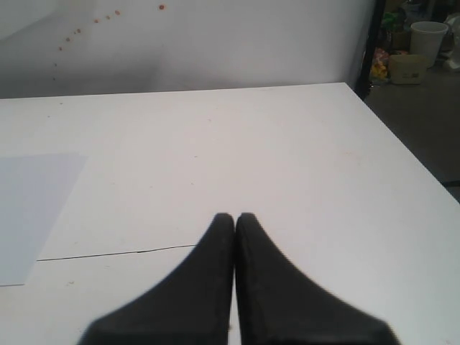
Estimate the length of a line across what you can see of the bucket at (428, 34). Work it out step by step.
Actual span ≈ 23.8 cm
Edge pixels: (411, 35), (440, 47)
Span in the image = √((440 − 411)² + (47 − 35)²) = 31 px
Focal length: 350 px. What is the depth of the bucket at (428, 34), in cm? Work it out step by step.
Depth = focal length × actual span / span in the image = 350 × 23.8 / 31 = 268.7 cm
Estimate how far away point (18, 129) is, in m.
0.558
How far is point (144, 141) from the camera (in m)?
0.525
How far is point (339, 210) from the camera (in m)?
0.395
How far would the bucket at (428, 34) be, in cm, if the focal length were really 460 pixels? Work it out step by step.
Depth = focal length × actual span / span in the image = 460 × 23.8 / 31 = 353.2 cm
